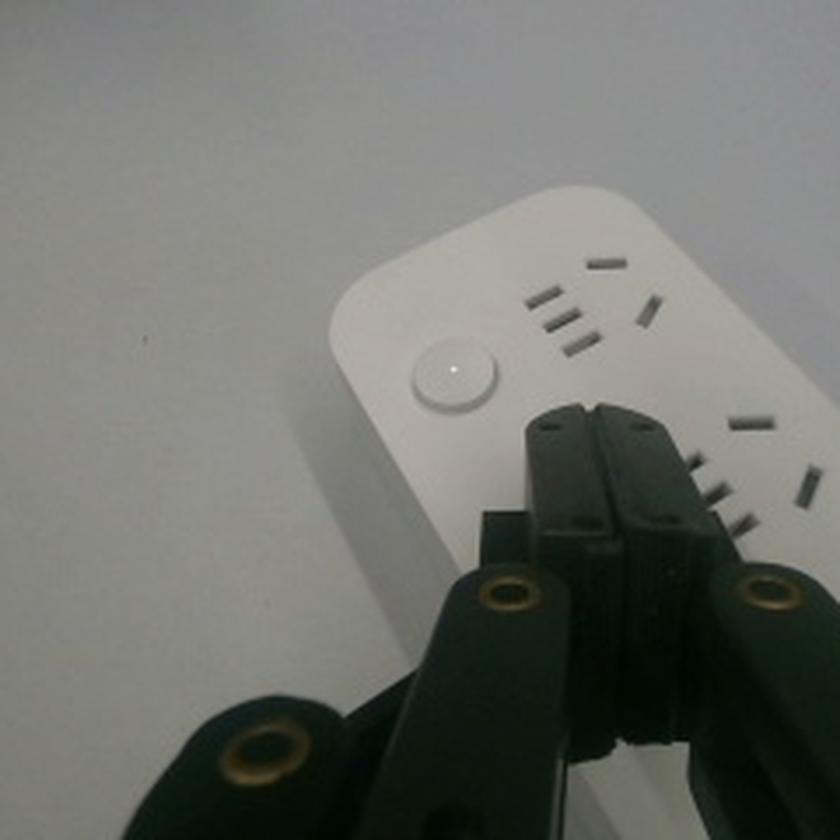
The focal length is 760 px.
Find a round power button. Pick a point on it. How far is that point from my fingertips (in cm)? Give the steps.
Where the fingertips would meet: pixel (566, 464), depth ≈ 11.2 cm
Round power button: pixel (453, 376), depth ≈ 13.5 cm
Forward = object depth - fingertip depth = 13.5 - 11.2 = 2.3 cm
Right of the fingertips ≈ -1.8 cm
Down from the fingertips ≈ -1.4 cm
Straight-line distance = sqrt(forward^2 + right^2 + down^2) = sqrt(2.3^2 + (-1.8)^2 + (-1.4)^2) = 3.2 cm
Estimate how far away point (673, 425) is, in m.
0.129
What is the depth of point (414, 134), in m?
0.218
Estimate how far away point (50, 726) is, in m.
0.138
